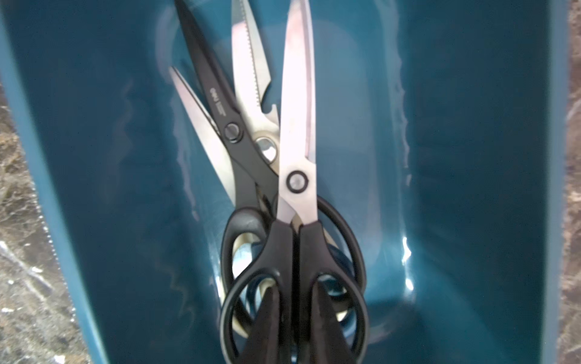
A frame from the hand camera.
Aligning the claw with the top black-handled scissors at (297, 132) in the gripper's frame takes 0.003 meters right and 0.066 meters up.
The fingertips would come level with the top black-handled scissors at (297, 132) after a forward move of 0.025 meters.
